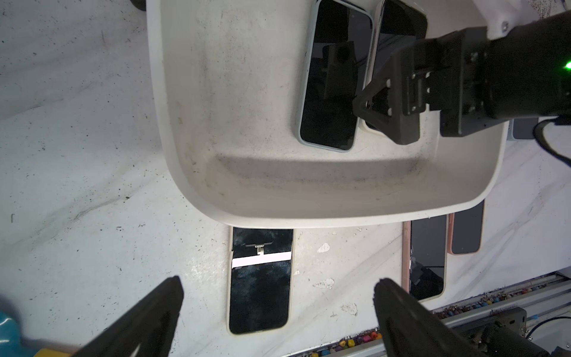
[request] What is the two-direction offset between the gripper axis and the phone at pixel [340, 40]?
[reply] right: 6.9 cm and up: 11.5 cm
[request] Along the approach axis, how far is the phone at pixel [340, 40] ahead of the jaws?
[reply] 21.5 cm
